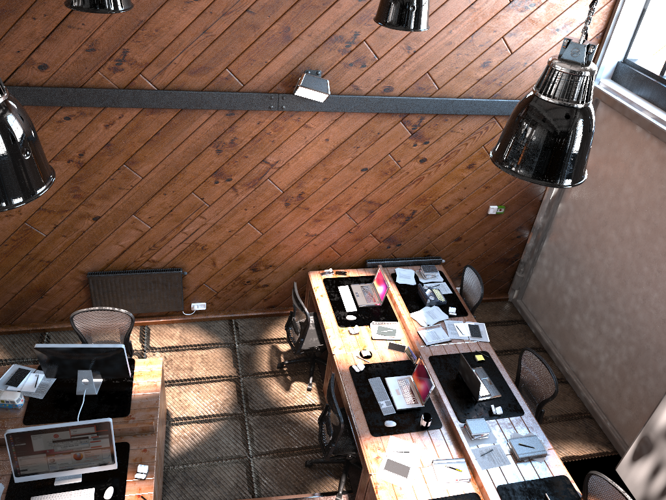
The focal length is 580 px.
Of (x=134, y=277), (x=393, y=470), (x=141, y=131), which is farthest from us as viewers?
(x=134, y=277)

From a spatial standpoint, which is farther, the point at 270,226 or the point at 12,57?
the point at 270,226

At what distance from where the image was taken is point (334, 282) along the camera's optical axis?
6782mm

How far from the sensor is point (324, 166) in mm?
6239

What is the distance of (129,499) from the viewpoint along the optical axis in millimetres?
4363

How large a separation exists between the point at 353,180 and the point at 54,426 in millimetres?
3788

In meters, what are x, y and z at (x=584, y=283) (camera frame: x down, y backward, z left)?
(0.39, -6.66, -2.90)

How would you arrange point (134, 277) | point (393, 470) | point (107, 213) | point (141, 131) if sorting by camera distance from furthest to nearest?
point (134, 277)
point (107, 213)
point (141, 131)
point (393, 470)

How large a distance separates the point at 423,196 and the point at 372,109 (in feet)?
4.45

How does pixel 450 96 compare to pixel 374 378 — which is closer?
pixel 374 378

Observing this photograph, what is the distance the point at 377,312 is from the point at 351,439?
1539 millimetres

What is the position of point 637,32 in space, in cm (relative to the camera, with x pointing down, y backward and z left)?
(-228, -607, -320)

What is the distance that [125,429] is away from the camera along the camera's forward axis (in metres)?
4.77

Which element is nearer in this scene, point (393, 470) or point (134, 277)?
point (393, 470)

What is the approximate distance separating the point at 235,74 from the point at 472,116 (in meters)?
2.58

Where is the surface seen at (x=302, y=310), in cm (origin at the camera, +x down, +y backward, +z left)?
(62, -591, 31)

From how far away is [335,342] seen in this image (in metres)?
5.98

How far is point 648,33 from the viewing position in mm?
6096

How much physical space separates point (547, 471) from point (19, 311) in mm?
5702

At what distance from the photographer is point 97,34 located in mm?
4980

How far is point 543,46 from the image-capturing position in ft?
19.6

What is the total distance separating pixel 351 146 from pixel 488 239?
94.0 inches

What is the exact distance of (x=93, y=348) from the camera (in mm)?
4823
